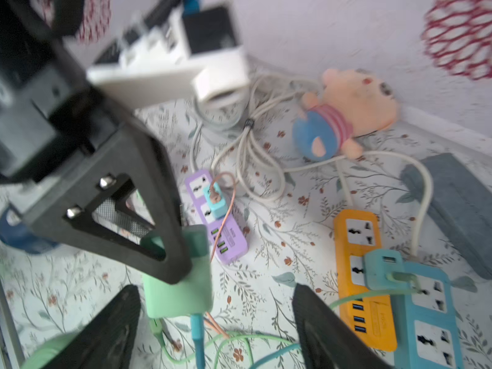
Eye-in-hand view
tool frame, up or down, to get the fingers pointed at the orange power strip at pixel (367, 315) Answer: Down
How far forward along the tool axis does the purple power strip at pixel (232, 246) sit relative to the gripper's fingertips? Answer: 18.3 cm
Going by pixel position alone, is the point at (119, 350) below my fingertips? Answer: Yes
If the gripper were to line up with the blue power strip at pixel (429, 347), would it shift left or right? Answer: Right
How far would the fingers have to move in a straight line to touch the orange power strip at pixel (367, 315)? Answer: 27.0 cm
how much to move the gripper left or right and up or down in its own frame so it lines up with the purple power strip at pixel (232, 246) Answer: Right: 2.3 cm, then down: 14.2 cm
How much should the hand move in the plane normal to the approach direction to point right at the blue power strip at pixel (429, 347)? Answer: Right: 24.2 cm, then down: 17.7 cm
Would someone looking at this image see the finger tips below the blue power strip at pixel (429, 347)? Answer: No
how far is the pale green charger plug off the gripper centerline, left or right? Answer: Left: 1.9 cm
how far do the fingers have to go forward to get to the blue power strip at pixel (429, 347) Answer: 7.1 cm
